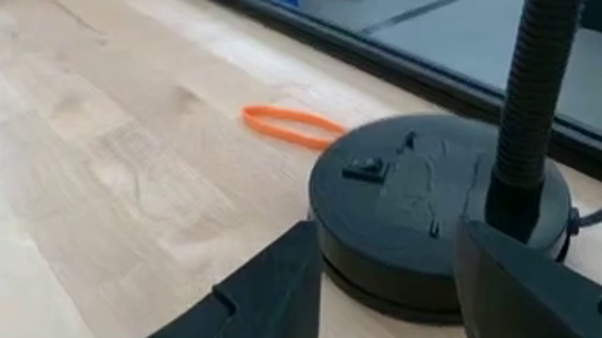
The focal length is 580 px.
If I'm looking through this camera, how far away is the point at (362, 184)? Use inches. A rough figure will do. Number only.
11

camera to the point at (358, 248) distance pls
Use inches. A rough figure will do. Number only.
10

Need the farther of the point at (416, 34) and the point at (138, 331) from the camera.
point at (416, 34)

What's the z-distance of the point at (287, 243) from the camera? Use inches. A rough figure will do. Number only.
4

Estimate the camera's range to the point at (30, 169). Use inches. A rough figure will do. Number only.
14

How much distance separates the camera from the point at (39, 266)? Use inches. A rough figure will do. Number only.
11

what's the real distance the point at (39, 266) to the point at (416, 34)
Use inches. A rough figure will do. Number only.
92

